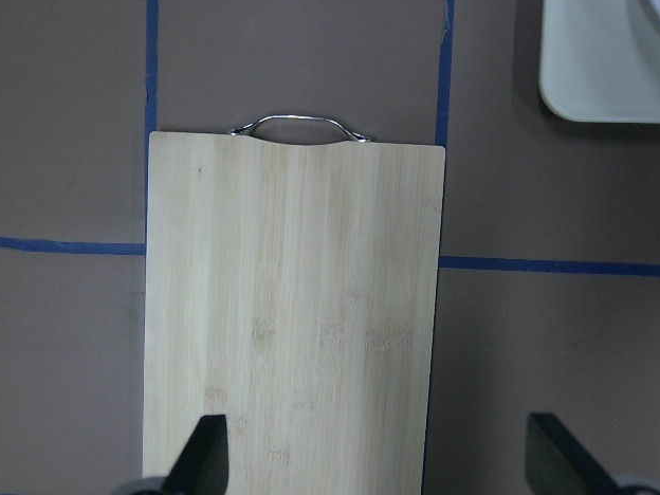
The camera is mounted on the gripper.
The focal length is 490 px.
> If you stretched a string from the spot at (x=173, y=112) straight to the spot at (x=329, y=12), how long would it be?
15.2 cm
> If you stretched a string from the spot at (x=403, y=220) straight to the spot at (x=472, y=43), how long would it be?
15.2 cm
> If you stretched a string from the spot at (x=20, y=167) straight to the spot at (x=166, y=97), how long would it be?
14.0 cm
